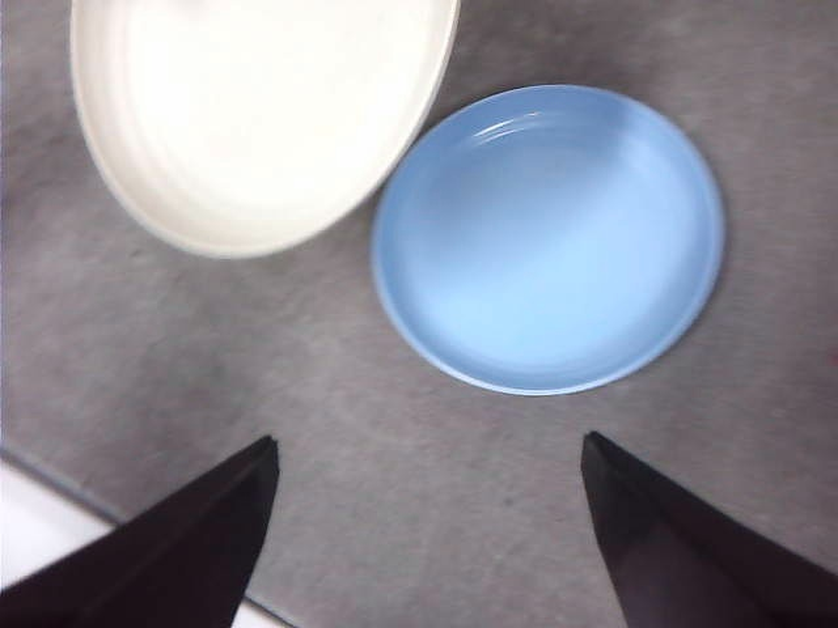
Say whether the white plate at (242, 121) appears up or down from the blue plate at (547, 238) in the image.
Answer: Up.
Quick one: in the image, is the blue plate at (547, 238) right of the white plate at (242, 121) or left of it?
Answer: Right.
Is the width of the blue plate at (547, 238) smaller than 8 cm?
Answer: No.
